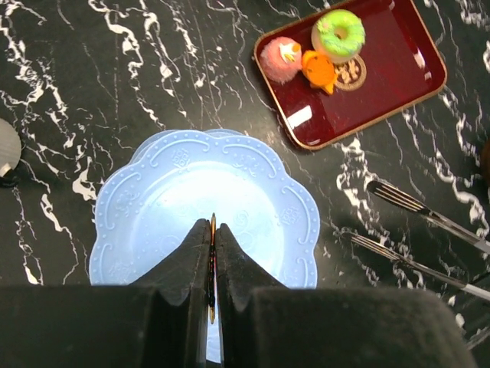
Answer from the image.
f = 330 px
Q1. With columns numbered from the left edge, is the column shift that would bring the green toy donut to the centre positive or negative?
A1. negative

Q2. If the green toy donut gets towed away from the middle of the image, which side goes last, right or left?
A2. left

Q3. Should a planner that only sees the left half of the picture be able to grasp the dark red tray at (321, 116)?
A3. no

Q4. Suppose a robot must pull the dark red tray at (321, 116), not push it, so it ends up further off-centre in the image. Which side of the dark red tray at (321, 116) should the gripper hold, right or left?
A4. right

